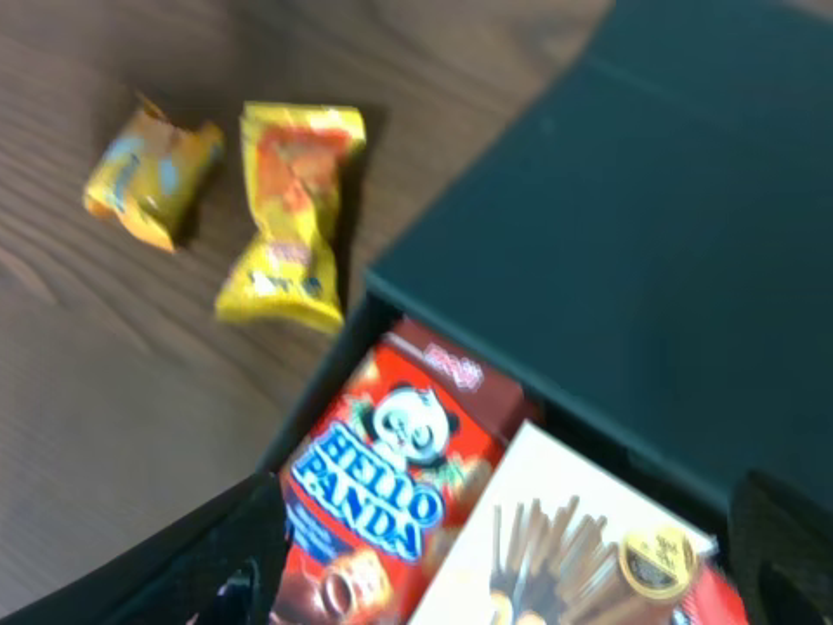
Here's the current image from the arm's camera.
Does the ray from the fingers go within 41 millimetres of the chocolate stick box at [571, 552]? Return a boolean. False
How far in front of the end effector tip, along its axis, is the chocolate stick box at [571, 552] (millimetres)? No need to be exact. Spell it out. Seventy-three millimetres.
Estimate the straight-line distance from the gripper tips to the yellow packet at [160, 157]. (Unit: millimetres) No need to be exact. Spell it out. Three hundred eight millimetres.
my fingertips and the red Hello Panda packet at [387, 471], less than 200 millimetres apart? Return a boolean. True
